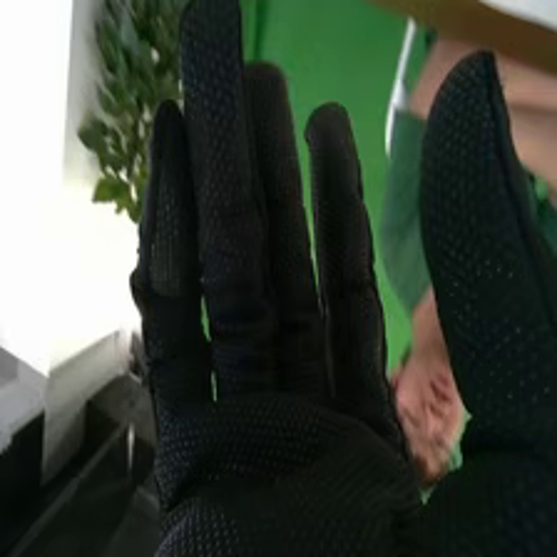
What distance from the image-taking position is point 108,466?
297.8 centimetres

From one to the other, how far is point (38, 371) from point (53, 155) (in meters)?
1.265

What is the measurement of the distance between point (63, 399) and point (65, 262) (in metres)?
0.948

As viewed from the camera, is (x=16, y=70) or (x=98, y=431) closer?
(x=16, y=70)

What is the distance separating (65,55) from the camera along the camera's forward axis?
2418 mm

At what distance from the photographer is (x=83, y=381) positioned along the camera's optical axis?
11.228 feet

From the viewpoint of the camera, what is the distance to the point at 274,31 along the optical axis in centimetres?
120.4

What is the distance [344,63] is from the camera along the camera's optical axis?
1.178 meters

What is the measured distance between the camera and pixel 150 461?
125.66 inches

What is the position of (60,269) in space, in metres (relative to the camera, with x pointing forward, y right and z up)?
(2.790, -2.209, 0.039)

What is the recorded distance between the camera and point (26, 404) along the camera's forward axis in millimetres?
2756

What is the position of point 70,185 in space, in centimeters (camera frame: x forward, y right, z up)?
(270.2, -204.3, 50.0)

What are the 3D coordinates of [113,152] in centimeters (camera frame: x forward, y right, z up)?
(282.9, -170.5, 70.7)

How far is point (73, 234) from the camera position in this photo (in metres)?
2.843

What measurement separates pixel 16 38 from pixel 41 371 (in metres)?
1.747

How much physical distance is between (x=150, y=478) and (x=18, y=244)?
5.831 feet

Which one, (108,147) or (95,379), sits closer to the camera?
(108,147)

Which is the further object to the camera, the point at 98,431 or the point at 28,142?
the point at 98,431

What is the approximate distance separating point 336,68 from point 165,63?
6.534ft

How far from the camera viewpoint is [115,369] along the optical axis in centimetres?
406.7

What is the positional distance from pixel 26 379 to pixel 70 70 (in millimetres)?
1842
